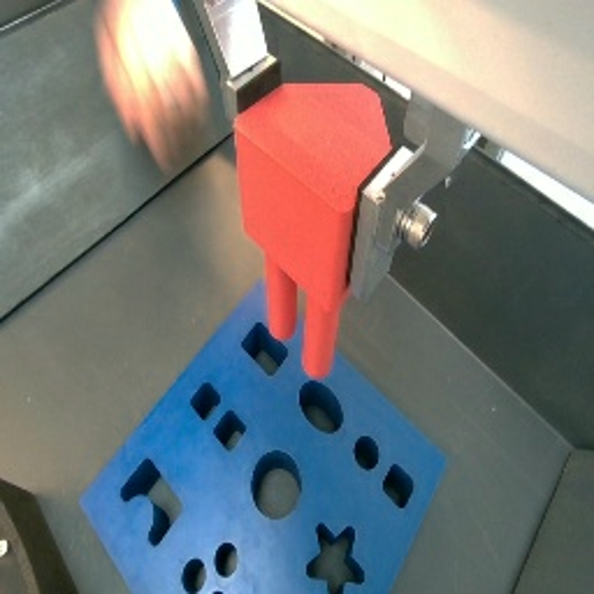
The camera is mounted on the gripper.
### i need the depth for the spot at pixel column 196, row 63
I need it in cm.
~51.9 cm

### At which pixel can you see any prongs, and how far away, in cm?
column 319, row 339, 17.0 cm

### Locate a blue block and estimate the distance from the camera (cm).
column 256, row 476, 32.9 cm

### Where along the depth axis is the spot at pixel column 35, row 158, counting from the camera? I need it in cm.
~43.4 cm

